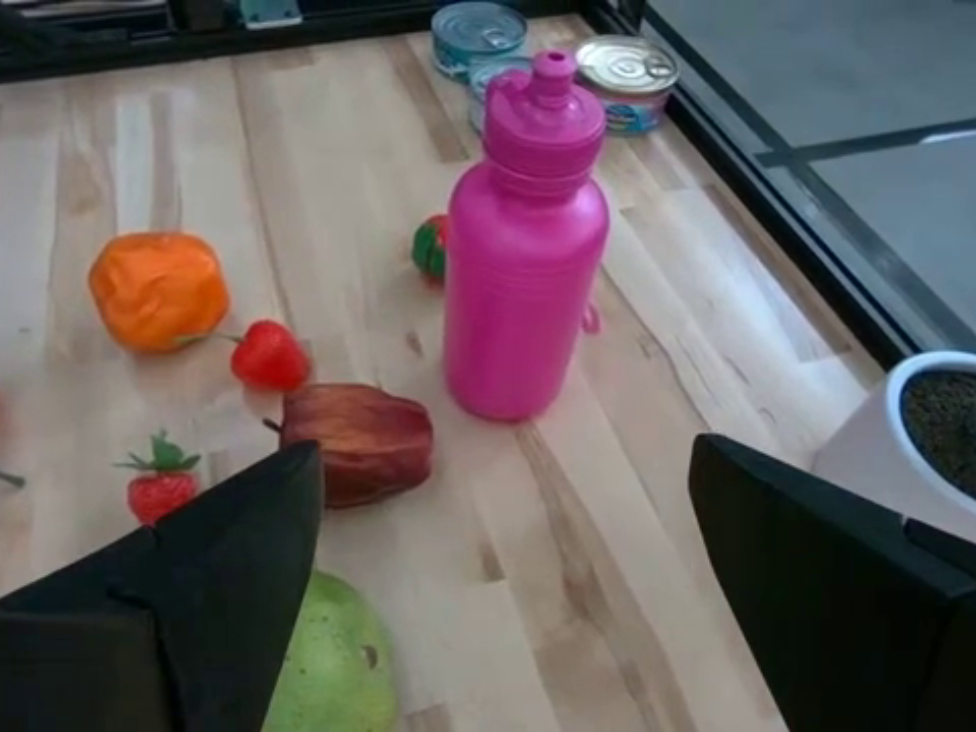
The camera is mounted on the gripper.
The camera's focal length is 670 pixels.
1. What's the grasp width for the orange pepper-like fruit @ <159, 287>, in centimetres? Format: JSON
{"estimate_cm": 6.7}
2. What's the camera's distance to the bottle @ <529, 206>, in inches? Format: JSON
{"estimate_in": 10.5}
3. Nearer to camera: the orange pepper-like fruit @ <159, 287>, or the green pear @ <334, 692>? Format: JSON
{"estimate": "green pear"}
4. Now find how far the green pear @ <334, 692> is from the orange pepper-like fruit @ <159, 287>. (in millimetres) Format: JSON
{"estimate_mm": 234}
